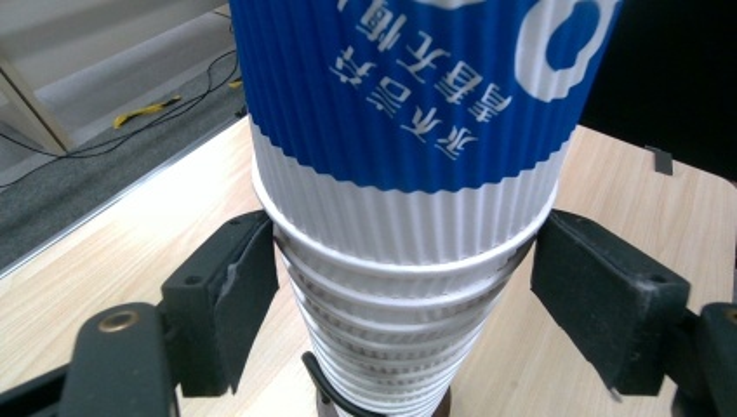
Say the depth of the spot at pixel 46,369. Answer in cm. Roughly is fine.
31 centimetres

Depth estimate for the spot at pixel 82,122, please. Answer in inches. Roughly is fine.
60 inches

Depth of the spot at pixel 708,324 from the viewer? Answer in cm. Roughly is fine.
6 centimetres

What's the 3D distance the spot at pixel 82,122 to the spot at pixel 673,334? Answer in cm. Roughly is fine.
193 centimetres

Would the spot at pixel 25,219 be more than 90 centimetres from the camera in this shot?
yes

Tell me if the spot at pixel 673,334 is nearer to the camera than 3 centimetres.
no

